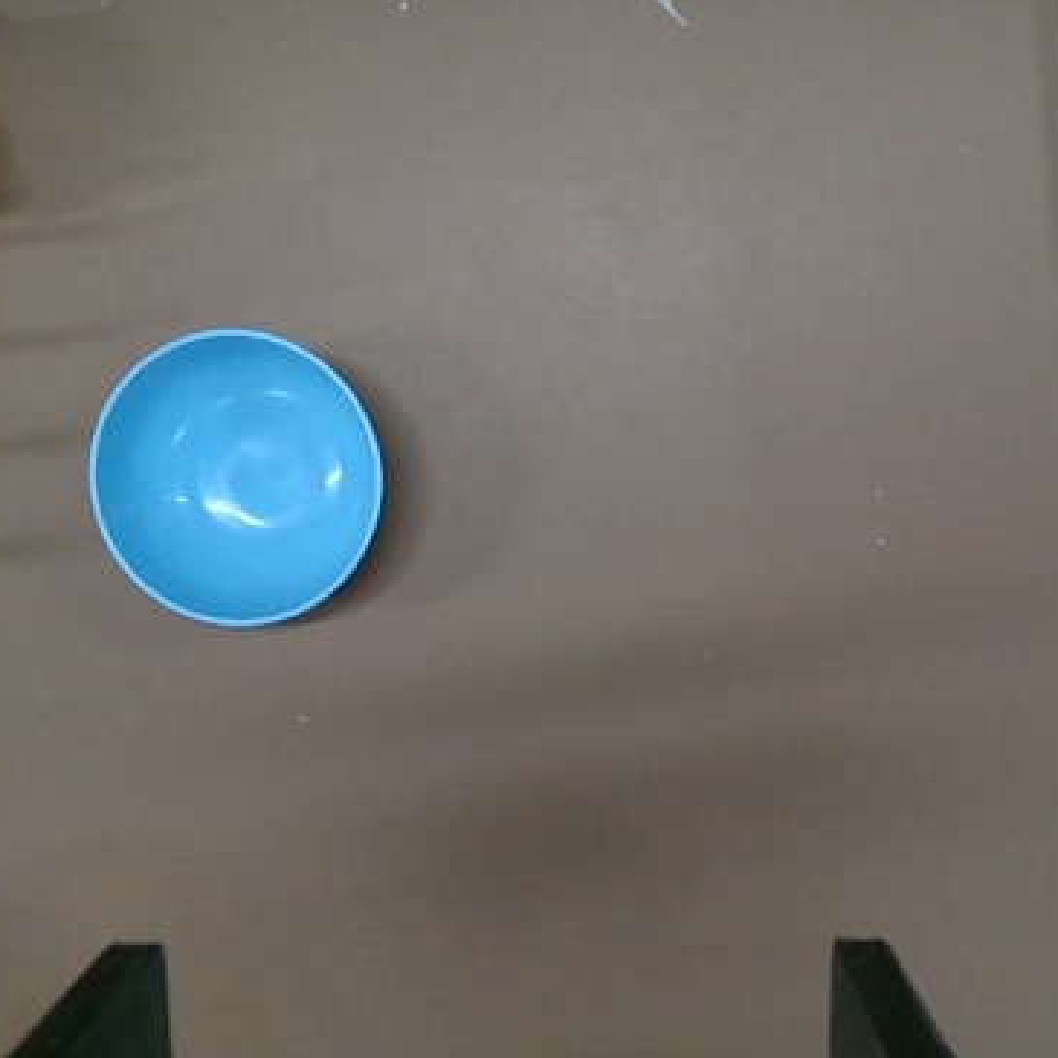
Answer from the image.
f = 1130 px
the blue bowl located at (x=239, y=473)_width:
13 cm
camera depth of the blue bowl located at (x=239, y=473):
55 cm
